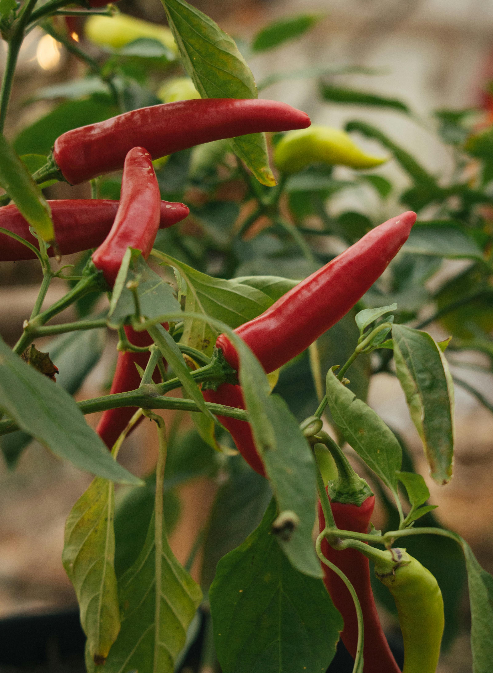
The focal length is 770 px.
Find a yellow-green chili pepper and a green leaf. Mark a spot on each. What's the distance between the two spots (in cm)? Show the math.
Yellow-green chili pepper: pixel (321, 150), depth ≈ 47.2 cm
Green leaf: pixel (282, 458), depth ≈ 22.5 cm
Gap across the image ≈ 15.4 cm
Depth gap = 47.2 − 22.5 = 24.7 cm
Straight-line distance = √(gap across the image² + depth gap²) = √(15.4² + 24.7²) = 29.1 cm
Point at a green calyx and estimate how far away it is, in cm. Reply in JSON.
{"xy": [345, 478], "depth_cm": 29.4}
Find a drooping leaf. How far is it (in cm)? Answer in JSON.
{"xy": [94, 566], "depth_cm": 30.4}
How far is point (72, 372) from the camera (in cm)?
47.4
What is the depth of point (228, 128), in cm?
29.2
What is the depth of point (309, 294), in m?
0.286
